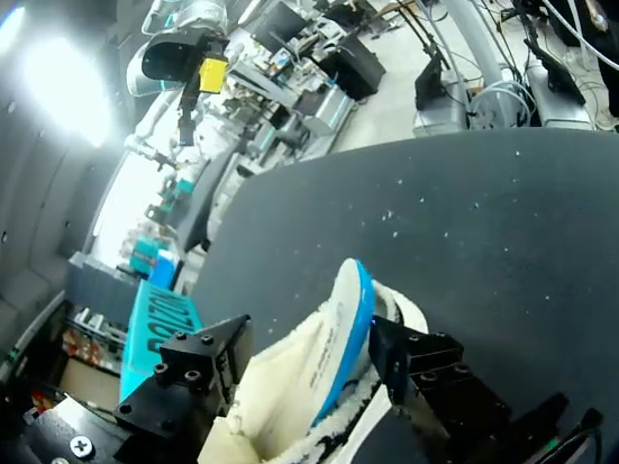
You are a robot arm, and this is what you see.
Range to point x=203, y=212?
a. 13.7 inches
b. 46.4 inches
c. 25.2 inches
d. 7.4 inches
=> b
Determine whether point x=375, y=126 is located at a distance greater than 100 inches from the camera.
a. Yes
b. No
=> b
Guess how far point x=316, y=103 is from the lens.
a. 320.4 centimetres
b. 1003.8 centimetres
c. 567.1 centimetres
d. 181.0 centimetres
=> d
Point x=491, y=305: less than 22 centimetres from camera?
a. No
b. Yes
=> b
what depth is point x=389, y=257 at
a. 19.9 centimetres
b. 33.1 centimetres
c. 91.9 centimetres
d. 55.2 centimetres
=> a
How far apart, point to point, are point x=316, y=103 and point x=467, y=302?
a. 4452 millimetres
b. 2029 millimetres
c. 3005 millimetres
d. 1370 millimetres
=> b
